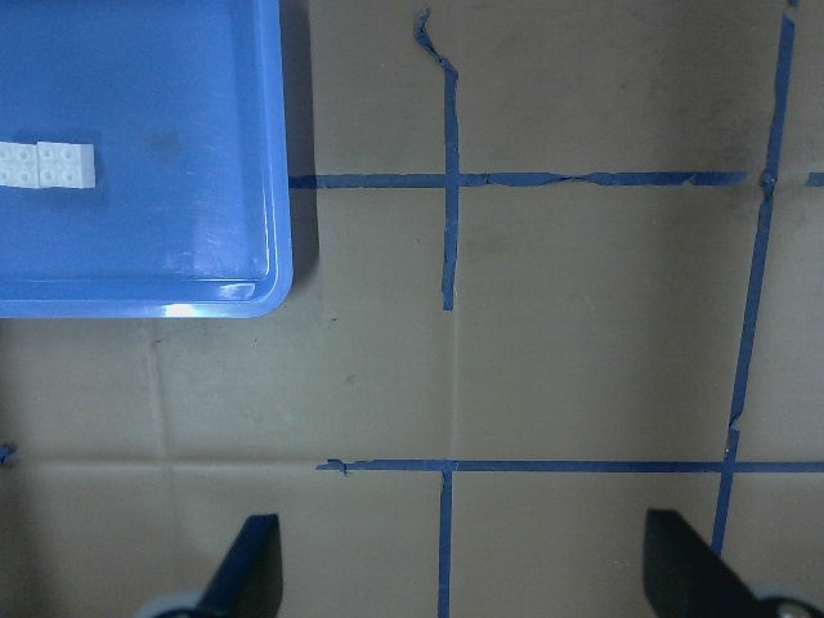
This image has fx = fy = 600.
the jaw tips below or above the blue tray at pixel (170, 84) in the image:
below
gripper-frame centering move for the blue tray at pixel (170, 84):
194 mm left and 198 mm up
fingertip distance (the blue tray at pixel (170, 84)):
409 mm
